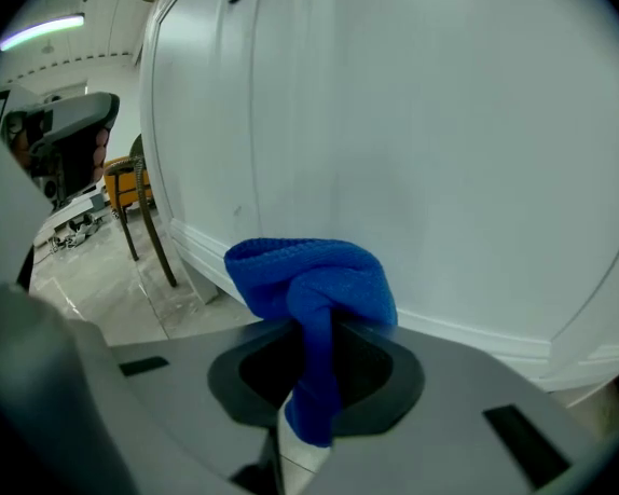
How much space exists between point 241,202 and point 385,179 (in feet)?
0.350

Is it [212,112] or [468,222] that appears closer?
[468,222]

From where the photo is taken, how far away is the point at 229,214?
5.52 inches

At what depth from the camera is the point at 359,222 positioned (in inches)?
3.20

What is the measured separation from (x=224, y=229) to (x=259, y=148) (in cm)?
9.7

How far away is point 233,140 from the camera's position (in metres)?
0.098

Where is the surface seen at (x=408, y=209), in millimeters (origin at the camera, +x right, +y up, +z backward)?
(46, 17, -67)

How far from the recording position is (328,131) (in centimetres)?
6.6

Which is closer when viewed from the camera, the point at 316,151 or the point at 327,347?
the point at 316,151

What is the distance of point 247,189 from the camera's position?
0.369ft

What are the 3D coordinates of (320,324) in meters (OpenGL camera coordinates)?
(0.007, -0.047, -0.096)

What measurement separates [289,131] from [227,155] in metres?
0.063

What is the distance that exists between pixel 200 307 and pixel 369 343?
526mm

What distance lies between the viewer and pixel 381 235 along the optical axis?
3.12 inches

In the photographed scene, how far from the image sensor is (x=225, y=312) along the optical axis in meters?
0.418

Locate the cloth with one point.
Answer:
(313, 280)

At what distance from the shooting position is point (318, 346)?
98 mm
